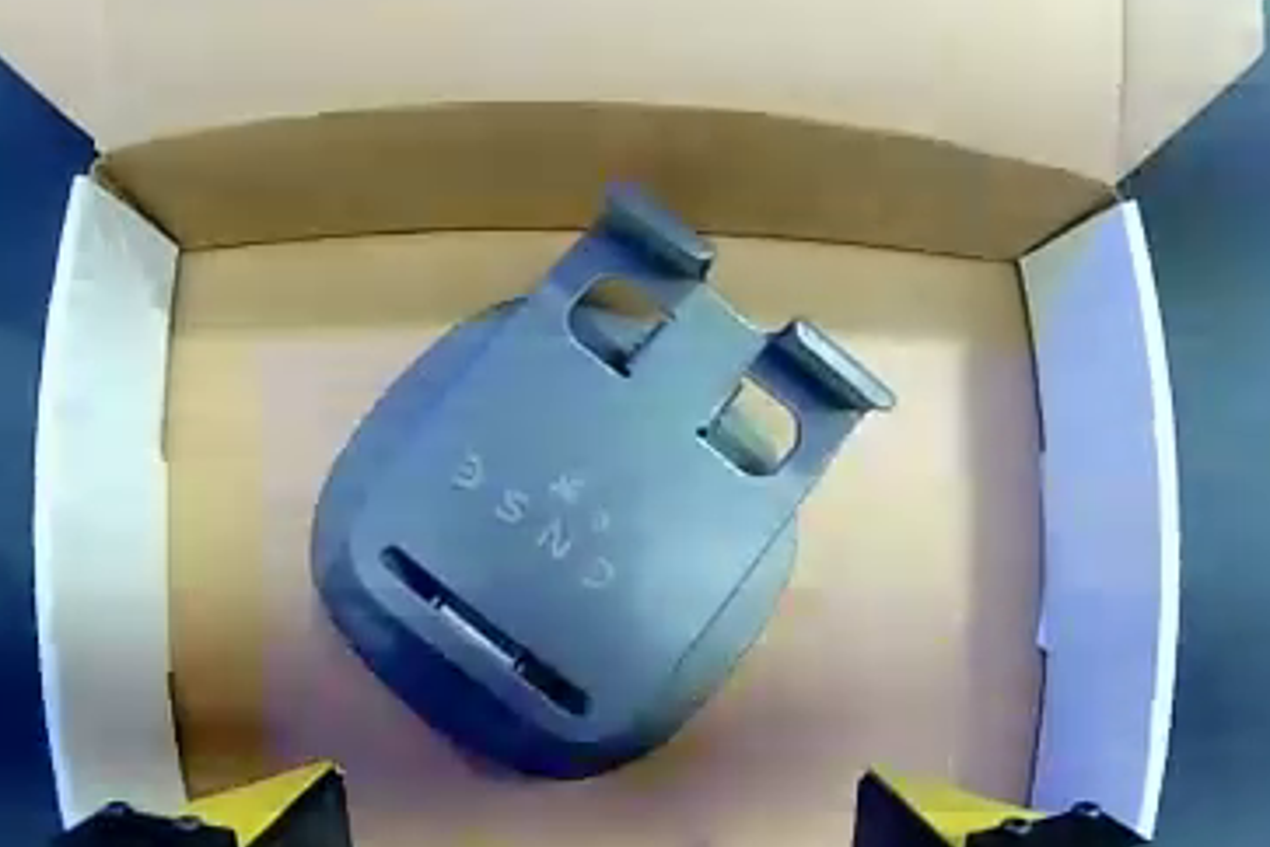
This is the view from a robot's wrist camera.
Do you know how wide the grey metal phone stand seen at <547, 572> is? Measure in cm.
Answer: ~7.7 cm
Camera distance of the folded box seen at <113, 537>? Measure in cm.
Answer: ~11.8 cm
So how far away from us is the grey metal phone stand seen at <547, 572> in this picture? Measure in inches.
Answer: ~4.4 in
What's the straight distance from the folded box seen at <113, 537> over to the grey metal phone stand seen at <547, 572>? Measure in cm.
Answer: ~8.4 cm
